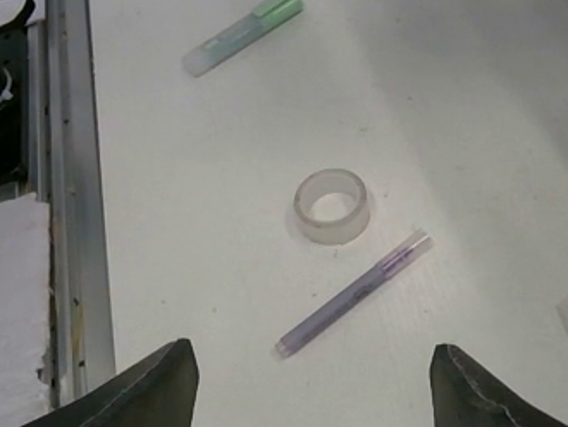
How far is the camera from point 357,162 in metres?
0.490

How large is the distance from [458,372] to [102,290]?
0.393 m

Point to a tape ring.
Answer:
[334,204]

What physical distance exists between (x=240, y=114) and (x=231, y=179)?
0.067 metres

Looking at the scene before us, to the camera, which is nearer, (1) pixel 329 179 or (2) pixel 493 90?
(1) pixel 329 179

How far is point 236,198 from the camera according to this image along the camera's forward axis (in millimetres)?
495

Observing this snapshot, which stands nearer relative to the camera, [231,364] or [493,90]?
[231,364]

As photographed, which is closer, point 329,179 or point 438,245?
point 438,245

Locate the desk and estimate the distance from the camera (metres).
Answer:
[479,68], 0.521 metres

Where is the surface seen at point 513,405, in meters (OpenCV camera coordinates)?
(0.036, 0.030, 0.101)

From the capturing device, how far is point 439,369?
0.136 meters

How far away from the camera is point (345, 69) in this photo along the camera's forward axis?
0.555 m

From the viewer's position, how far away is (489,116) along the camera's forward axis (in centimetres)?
48.8

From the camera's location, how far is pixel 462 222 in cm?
43.5

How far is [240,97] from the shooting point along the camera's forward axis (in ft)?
1.849

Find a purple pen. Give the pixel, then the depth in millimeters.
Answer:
(351, 297), 416 millimeters

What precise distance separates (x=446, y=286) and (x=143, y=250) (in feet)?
0.702

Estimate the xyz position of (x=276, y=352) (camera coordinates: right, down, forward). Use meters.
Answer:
(-0.004, 0.085, 0.409)

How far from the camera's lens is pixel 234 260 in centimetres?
46.1

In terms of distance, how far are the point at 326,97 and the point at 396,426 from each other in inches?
10.85

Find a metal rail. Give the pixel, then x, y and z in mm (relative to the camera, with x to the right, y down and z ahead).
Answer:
(66, 157), at (-178, -44, 577)
